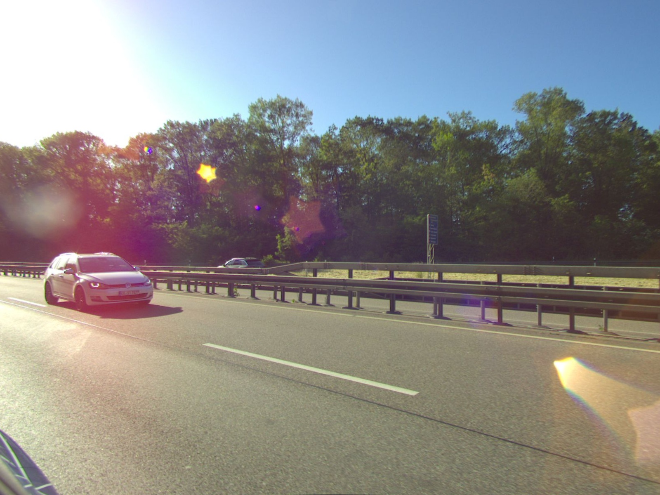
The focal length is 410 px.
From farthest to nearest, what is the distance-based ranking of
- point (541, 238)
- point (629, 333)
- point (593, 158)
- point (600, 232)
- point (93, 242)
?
point (93, 242), point (593, 158), point (541, 238), point (600, 232), point (629, 333)

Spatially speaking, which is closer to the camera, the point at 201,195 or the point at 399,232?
the point at 399,232

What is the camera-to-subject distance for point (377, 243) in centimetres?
5796

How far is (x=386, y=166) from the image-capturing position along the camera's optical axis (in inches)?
3078

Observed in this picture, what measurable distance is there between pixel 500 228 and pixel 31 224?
266 feet

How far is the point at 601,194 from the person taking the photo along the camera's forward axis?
61419mm

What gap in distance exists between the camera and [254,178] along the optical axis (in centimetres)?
6543

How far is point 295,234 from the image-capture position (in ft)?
184

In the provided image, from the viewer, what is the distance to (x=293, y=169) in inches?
2825

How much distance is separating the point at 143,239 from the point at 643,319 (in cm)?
6798

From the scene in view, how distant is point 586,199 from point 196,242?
5963 cm

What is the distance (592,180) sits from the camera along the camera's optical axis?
191ft

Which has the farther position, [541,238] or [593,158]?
[593,158]

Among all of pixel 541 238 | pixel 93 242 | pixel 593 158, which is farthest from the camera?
pixel 93 242

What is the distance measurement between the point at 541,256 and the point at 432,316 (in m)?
41.8

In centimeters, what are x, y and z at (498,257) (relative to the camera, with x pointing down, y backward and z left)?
(116, -4881, -2009)

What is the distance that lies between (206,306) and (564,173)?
73.4 m

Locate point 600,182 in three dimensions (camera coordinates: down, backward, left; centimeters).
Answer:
(-910, -5860, -3894)

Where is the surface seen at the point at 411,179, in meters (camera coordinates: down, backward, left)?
(-9.80, -60.38, -12.02)

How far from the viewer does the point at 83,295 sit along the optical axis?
40.5ft

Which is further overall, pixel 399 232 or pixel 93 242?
pixel 93 242

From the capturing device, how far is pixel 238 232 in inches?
3020

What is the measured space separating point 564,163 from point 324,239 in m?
41.2
